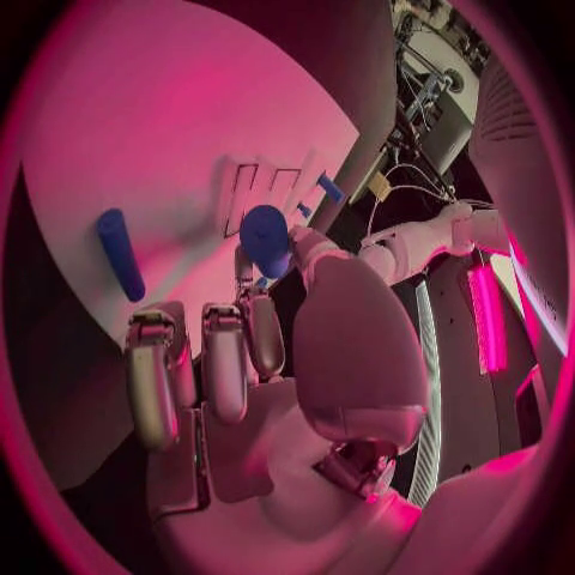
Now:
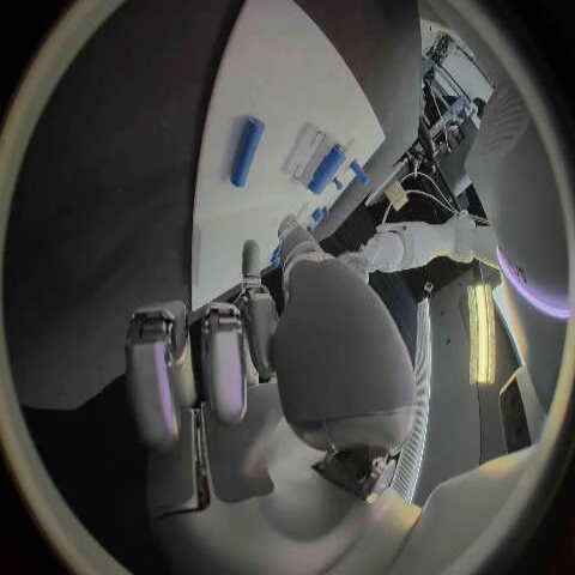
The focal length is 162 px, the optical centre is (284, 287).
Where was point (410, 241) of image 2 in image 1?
[401, 249]
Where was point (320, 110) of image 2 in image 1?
[242, 130]
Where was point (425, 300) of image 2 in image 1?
[423, 283]
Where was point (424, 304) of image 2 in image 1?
[422, 288]
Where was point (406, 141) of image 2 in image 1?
[384, 132]
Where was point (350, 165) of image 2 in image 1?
[318, 182]
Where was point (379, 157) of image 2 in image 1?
[354, 158]
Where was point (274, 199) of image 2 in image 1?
[218, 263]
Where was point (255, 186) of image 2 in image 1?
[179, 268]
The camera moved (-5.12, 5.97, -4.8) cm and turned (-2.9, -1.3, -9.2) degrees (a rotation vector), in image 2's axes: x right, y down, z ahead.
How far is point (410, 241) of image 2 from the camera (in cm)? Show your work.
Match in image 1: (401, 249)
Lens distortion: too large to triangulate
Depth ~ 36.2 cm
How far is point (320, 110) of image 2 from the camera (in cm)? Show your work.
Match in image 1: (242, 130)
Lens distortion: too large to triangulate
Depth ~ 13.2 cm
